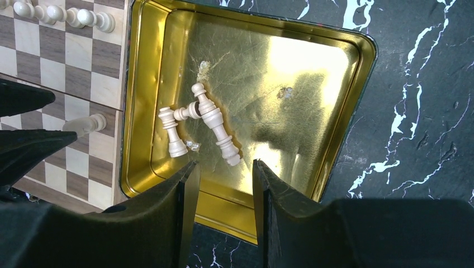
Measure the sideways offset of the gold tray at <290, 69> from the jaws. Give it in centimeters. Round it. Maybe 5cm to the right.
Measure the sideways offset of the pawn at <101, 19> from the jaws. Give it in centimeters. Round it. Maybe 10cm to the left.
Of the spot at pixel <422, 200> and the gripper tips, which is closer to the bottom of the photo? The spot at pixel <422, 200> is nearer the bottom of the photo than the gripper tips.
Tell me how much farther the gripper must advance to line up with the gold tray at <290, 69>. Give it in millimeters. About 89mm.
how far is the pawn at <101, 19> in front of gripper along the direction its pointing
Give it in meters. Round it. Looks like 0.12m.
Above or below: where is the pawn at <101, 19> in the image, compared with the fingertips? The pawn at <101, 19> appears above the fingertips in the image.
